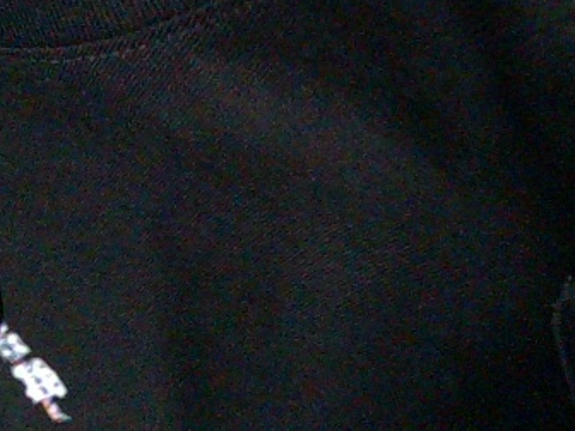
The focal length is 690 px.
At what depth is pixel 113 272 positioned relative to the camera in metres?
0.15

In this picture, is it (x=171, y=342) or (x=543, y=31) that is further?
(x=171, y=342)

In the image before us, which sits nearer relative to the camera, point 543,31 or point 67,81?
point 543,31

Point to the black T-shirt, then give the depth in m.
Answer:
(315, 177), 0.116 m

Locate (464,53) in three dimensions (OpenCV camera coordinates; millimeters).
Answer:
(24, -22, 94)

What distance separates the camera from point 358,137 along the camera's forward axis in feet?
0.36

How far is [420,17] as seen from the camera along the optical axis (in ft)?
0.30

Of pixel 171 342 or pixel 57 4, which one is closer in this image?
pixel 57 4

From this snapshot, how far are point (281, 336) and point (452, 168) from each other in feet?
0.17

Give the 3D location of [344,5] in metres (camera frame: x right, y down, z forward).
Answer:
(0.008, -0.029, 0.095)

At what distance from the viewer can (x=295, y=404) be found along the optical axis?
14.8cm

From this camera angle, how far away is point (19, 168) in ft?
0.48

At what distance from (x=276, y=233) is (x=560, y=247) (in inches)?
1.85

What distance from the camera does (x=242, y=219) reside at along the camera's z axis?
0.424 ft

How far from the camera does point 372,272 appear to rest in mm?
122

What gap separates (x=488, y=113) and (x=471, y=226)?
0.02 m

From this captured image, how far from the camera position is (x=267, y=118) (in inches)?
4.38

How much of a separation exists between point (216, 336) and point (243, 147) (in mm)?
51
